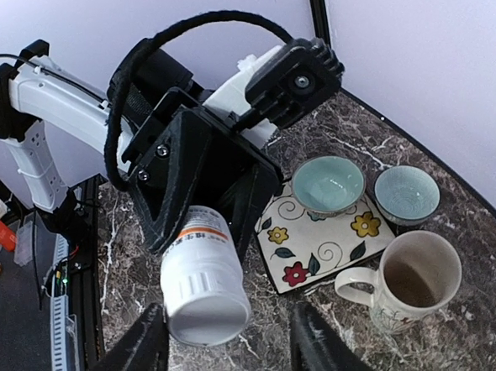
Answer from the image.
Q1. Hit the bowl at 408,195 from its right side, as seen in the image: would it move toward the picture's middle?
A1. Yes.

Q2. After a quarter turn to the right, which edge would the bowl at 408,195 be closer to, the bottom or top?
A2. Bottom.

